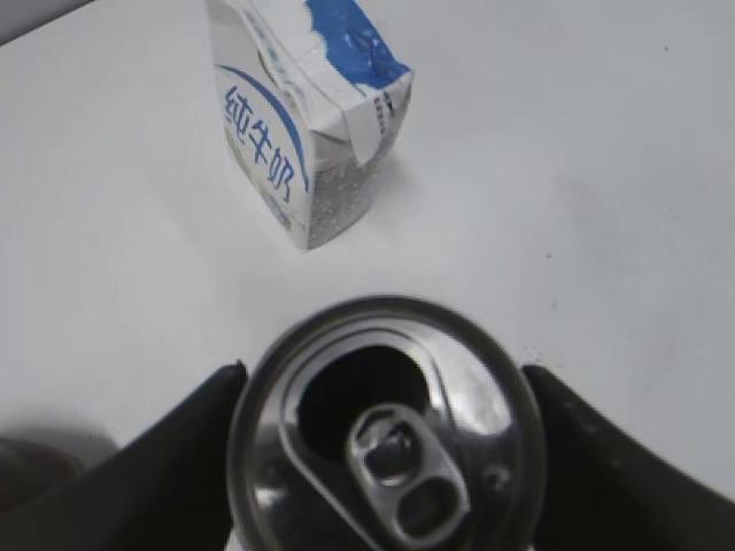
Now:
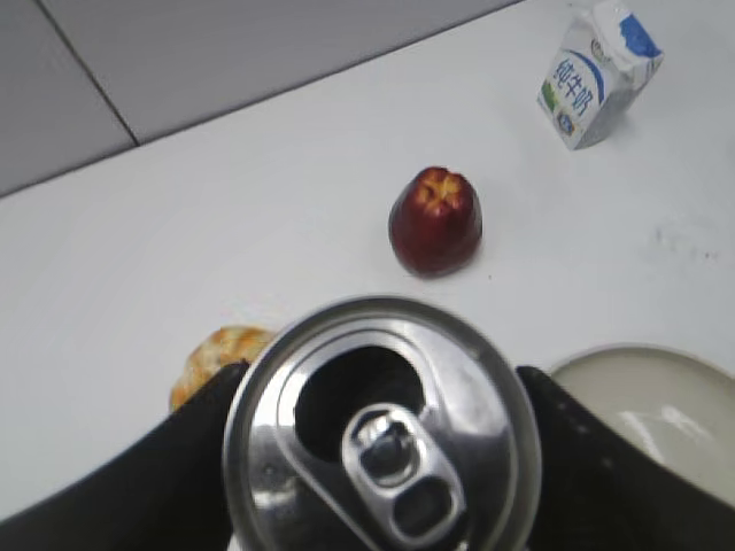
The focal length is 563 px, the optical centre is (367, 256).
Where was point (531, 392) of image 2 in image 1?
on the gripper
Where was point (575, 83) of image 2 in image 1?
[261, 137]
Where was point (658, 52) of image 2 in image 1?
[398, 69]
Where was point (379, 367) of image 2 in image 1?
moved
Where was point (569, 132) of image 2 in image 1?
[285, 224]
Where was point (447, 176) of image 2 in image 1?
out of view
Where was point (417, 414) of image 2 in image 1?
moved
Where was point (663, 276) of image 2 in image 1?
hidden
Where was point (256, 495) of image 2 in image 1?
moved
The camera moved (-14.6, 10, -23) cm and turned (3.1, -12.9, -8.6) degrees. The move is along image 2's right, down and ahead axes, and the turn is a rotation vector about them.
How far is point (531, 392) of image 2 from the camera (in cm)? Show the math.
Match in image 1: it moves with the camera, so can't triangulate
Depth ≈ 10.3 cm
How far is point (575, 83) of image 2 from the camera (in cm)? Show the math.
Match in image 1: (261, 137)
Lens distortion: small
Corrected for the turn = (261, 137) rotated by (-3.1, 12.9, 8.6) degrees = (405, 165)
Parallax in x = 405 − 575 = -170 px
Pixels from centre = 405 − 367 = 38 px
Depth = (focal length × move right − pixels from centre × move ahead) ÷ parallax = (563 × (-14.6) − 38 × (-23)) ÷ (-170) = (-8219.8 − (-874)) ÷ (-170) = -7345.8 ÷ (-170) = 43.2 cm
